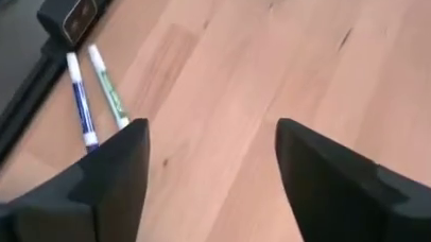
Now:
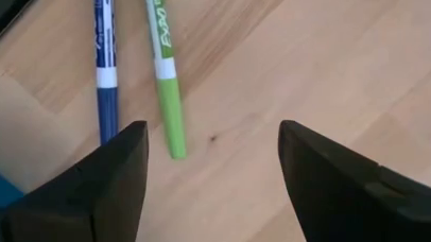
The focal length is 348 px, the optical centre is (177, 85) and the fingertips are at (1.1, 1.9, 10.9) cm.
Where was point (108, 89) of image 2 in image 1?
[93, 145]
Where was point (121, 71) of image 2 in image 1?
[98, 132]
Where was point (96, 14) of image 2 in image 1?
[77, 104]
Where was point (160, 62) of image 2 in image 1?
[120, 120]
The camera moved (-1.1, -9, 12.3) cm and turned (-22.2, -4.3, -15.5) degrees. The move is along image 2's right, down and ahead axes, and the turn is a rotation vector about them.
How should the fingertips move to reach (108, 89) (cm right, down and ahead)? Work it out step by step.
In image 1: (93, 145)
Lens distortion: small
Without the rotation = (93, 145) rotated by (22.2, 4.3, 15.5) degrees = (124, -11)
Parallax in y = -11 − 89 = -100 px
Pixels from centre = -11 − 85 = -96 px
Depth = (focal length × move down − pixels from centre × move ahead) / parallax = (348 × (-9) − (-96) × 12.3) / (-100) = (-3132 − (-1180.8)) / (-100) = -1951.2 / (-100) = 19.5 cm
Right of the camera = (x − centre x) × depth / focal length = (108 − 177) × 19.5 / 348 = -3.9 cm
Down from the camera = (y − centre y) × depth / focal length = (89 − 85) × 19.5 / 348 = 0.2 cm
Offset = (right, down, depth) − fingertips = (-3.9, 0.2, 19.5) − (1.1, 1.9, 10.9) = (-5.0, -1.7, 8.6) cm
Is that point where the fingertips would close? no
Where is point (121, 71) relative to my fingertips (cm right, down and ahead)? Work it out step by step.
In image 1: (98, 132)
Lens distortion: small
Without the rotation = (98, 132) rotated by (22.2, 4.3, 15.5) degrees = (132, -23)
Parallax in y = -23 − 71 = -94 px
Pixels from centre = -23 − 85 = -108 px
Depth = (focal length × move down − pixels from centre × move ahead) / parallax = (348 × (-9) − (-108) × 12.3) / (-94) = (-3132 − (-1328.4)) / (-94) = -1803.6 / (-94) = 19.2 cm
Right of the camera = (x − centre x) × depth / focal length = (121 − 177) × 19.2 / 348 = -3.1 cm
Down from the camera = (y − centre y) × depth / focal length = (71 − 85) × 19.2 / 348 = -0.8 cm
Offset = (right, down, depth) − fingertips = (-3.1, -0.8, 19.2) − (1.1, 1.9, 10.9) = (-4.2, -2.7, 8.3) cm
Is that point where the fingertips would close? no
